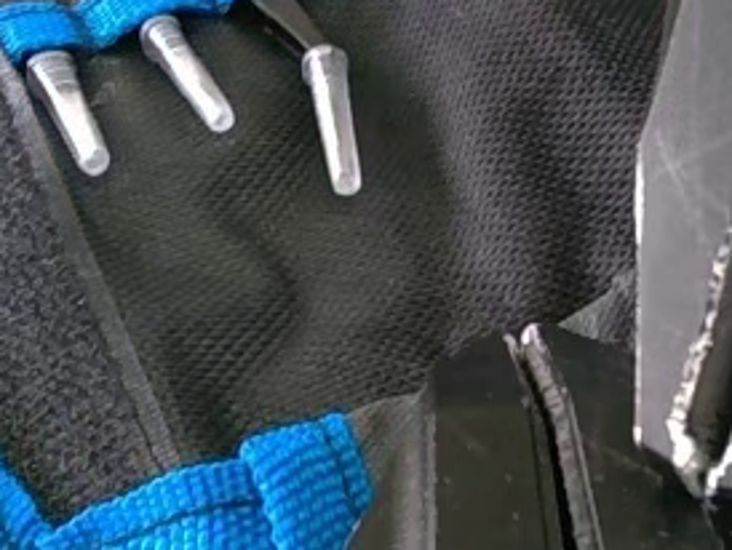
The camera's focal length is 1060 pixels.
In this image, is the spot at pixel [415, 361] over 23cm away from the camera?
No
camera to the spot at pixel [287, 38] distance pls
Roughly is fine. Answer in a sentence.
In this image, the depth of the spot at pixel [287, 38] is roughly 13cm.
Looking at this photo, what's the depth of the spot at pixel [287, 260]? Roughly is fine. Answer in a sentence.
The image puts the spot at pixel [287, 260] at a depth of 12cm.
From where this photo was taken, how far away is the spot at pixel [121, 367]? Roughly is fine. Answer in a sentence.
The range from the camera to the spot at pixel [121, 367] is 11cm.
